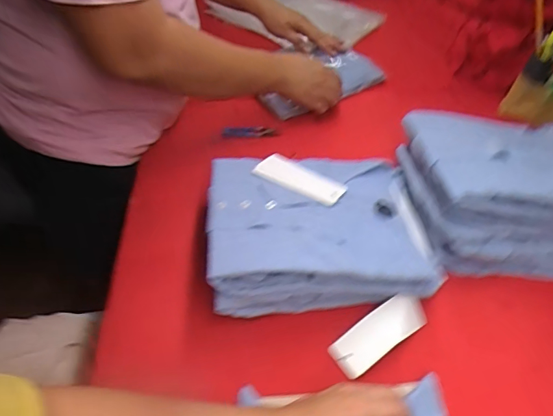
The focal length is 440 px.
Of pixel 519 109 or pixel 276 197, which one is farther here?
pixel 519 109

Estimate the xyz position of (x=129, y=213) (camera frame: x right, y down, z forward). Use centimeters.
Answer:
(-21.0, 0.8, 62.3)

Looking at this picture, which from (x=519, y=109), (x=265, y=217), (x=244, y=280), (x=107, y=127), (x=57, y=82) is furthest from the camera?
(x=519, y=109)

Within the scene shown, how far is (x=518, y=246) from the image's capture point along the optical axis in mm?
536

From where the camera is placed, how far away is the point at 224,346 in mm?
549

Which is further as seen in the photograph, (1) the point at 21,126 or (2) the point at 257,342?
(1) the point at 21,126

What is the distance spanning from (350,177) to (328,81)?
228 millimetres

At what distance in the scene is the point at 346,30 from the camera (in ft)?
3.35

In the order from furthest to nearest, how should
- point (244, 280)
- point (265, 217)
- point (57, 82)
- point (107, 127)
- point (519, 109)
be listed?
point (519, 109) → point (107, 127) → point (57, 82) → point (265, 217) → point (244, 280)

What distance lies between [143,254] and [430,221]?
0.39 meters

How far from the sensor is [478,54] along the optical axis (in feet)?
2.83

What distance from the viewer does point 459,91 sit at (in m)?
0.90

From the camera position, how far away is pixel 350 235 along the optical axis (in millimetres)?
519

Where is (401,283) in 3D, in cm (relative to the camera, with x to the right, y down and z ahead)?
(14.1, 8.4, 49.1)

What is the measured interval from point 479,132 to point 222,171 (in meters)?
0.36

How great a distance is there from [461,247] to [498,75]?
19.58 inches

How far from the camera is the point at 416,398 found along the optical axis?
0.44 metres

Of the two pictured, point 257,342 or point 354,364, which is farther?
point 257,342

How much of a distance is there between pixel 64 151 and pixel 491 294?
605 millimetres

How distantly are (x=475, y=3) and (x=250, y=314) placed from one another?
782 mm

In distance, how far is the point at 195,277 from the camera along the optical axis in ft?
1.82

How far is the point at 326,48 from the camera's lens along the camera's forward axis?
0.88 metres

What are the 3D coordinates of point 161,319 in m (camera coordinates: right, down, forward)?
(-0.147, 0.143, 0.558)
